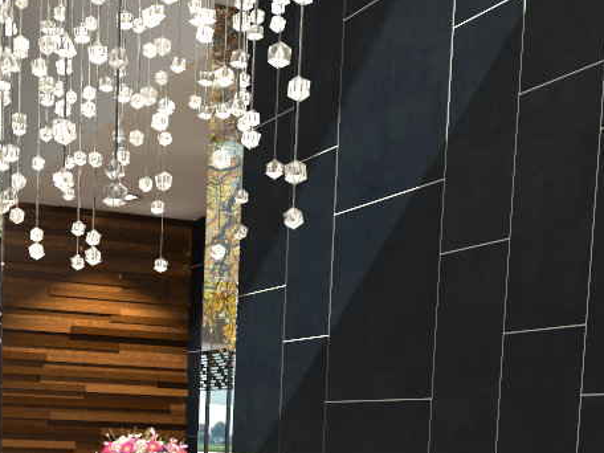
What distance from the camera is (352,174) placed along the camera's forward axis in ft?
11.7

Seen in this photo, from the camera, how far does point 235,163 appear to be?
4304mm

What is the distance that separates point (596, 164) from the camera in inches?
105

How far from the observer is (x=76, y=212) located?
756cm

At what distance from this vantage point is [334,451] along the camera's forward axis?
135 inches

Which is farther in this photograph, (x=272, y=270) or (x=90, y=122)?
(x=90, y=122)

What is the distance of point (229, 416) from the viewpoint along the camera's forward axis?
4.11 meters

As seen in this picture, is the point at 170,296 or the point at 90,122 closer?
the point at 90,122

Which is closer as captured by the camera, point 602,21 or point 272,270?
point 602,21

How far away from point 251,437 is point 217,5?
5.32ft

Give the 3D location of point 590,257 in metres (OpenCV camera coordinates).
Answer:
(0.62, 0.08, 2.62)

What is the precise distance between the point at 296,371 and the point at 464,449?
932 millimetres

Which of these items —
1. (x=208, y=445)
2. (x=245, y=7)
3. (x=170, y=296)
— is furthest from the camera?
(x=170, y=296)

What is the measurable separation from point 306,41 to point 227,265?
2.68 ft

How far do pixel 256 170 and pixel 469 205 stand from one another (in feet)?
4.12

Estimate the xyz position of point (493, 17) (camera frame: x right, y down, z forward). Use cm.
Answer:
(45, -47, 307)

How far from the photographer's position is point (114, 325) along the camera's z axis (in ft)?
24.9

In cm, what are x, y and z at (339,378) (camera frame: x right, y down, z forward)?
(12, 44, 347)

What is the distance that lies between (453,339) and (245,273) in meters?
1.27

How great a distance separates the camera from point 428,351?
3090mm

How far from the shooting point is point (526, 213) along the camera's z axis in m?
2.83

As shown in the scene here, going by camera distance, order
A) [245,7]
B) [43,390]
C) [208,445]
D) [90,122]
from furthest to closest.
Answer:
1. [43,390]
2. [90,122]
3. [208,445]
4. [245,7]

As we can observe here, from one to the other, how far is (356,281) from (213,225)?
1085mm
